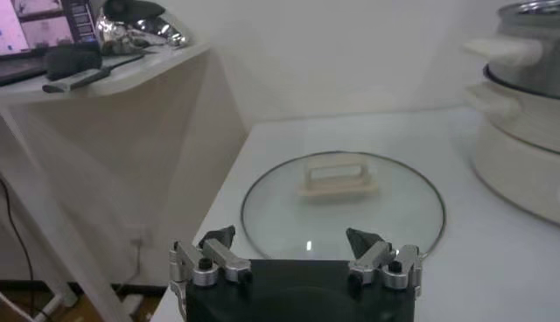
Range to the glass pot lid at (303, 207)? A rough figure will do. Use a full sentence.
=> The glass pot lid at (303, 207) sits 41 cm from the camera.
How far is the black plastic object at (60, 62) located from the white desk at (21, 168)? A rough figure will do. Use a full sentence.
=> The actual distance between the black plastic object at (60, 62) and the white desk at (21, 168) is close to 53 cm.
